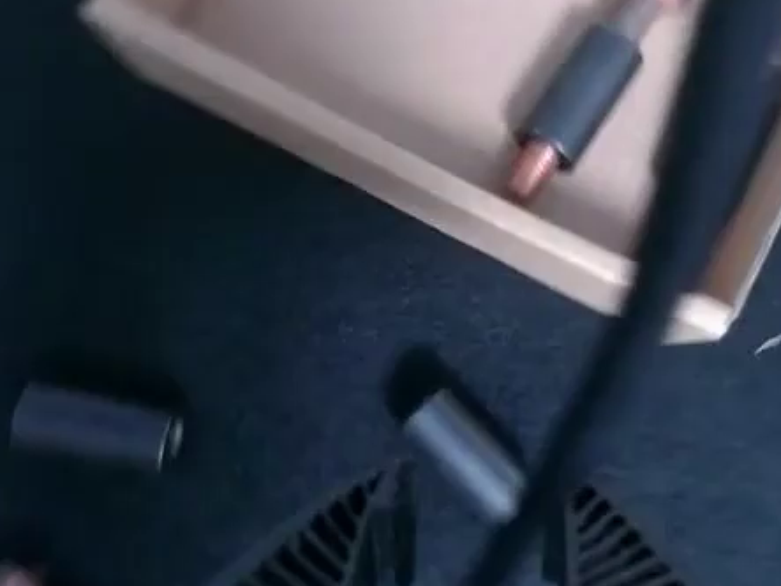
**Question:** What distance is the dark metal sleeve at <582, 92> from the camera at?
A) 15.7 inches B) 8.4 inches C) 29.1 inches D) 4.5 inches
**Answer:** B)

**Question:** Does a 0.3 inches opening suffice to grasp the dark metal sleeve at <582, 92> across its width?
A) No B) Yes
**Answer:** A)

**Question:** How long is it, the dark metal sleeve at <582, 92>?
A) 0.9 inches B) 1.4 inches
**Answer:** B)

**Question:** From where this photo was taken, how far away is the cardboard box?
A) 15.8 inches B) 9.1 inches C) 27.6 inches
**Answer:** B)

